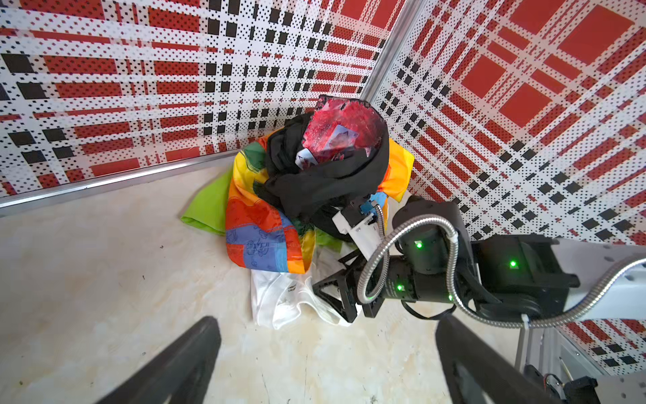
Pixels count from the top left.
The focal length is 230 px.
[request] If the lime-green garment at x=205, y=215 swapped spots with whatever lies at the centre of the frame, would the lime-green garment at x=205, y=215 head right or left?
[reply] right
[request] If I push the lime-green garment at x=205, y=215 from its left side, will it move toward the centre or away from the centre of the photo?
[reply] toward the centre
